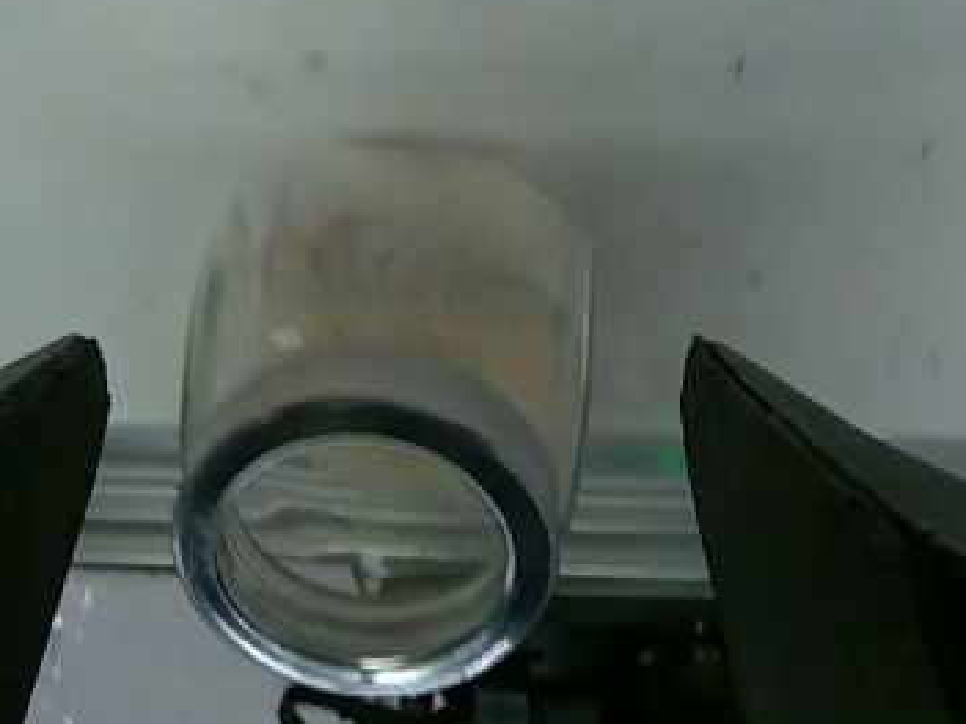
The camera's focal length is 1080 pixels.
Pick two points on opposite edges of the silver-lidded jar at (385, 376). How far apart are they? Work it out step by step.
Actual size ≈ 12.7 cm
Opposite edges: (364, 695), (401, 140)
Size in the image = √((401 − 364)² + (695 − 140)²) = 556 px
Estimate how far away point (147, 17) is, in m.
0.254
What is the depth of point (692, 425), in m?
0.145
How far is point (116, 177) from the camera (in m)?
0.273
